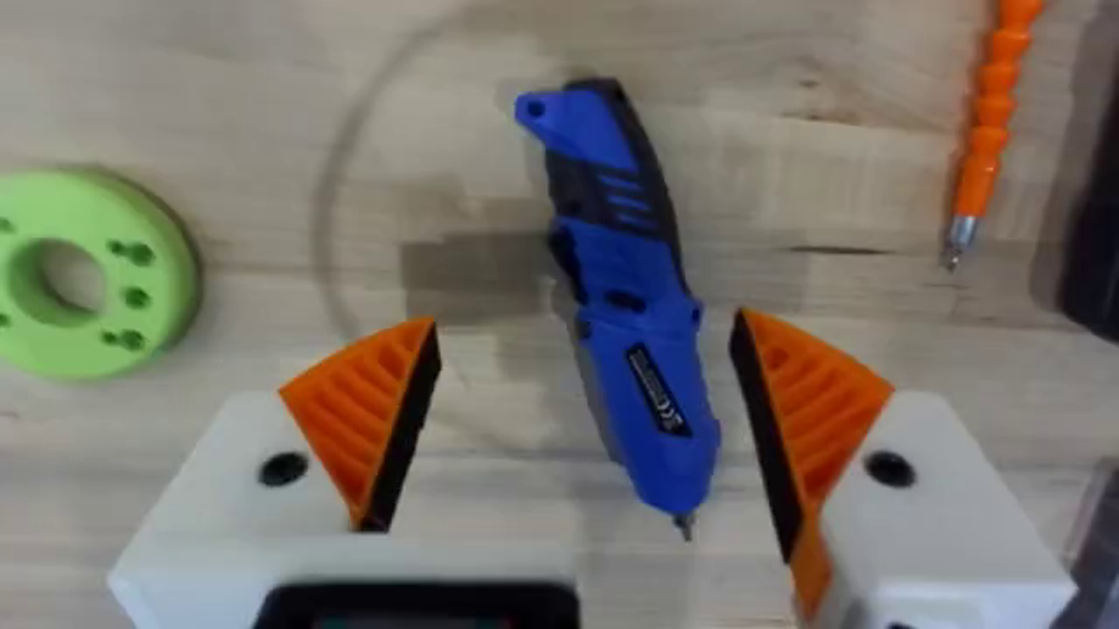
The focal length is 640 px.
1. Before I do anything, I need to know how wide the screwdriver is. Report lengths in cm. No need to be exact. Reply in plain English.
Roughly 5 centimetres.
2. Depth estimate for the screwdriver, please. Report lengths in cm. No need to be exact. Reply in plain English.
Roughly 27 centimetres from the viewpoint.
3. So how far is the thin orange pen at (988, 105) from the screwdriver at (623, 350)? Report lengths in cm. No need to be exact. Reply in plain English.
About 20 centimetres, straight-line.
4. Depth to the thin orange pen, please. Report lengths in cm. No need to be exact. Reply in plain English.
About 29 centimetres from the camera.
